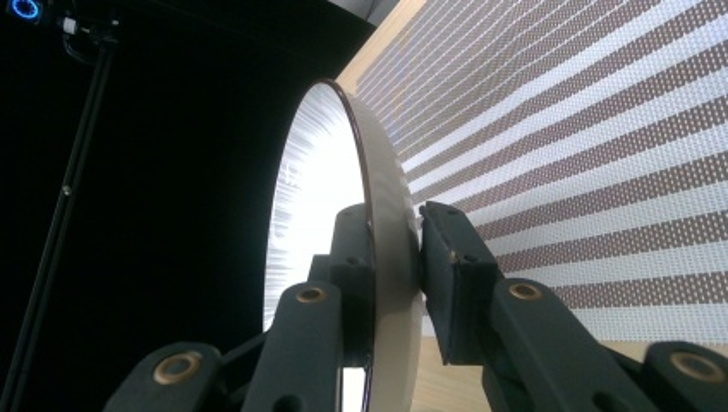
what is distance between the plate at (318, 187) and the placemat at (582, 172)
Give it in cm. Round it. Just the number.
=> 14
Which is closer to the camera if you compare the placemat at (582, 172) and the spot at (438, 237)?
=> spot at (438, 237)
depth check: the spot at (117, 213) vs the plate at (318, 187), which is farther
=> spot at (117, 213)
